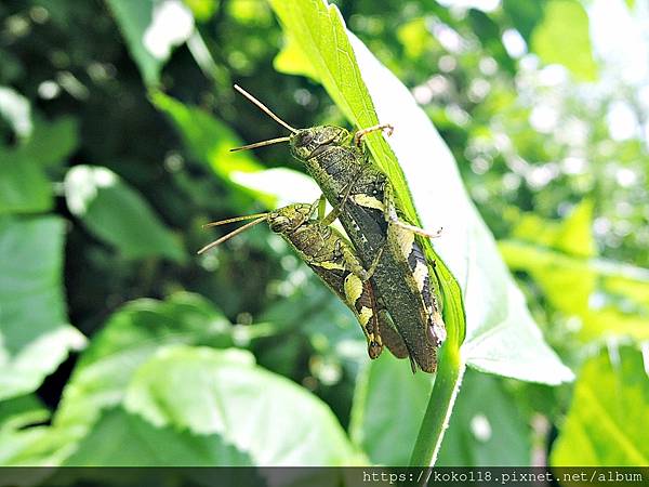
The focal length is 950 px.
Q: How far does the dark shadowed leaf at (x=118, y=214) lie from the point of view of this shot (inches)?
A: 14.5 in
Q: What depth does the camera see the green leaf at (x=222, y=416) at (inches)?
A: 10.2 in
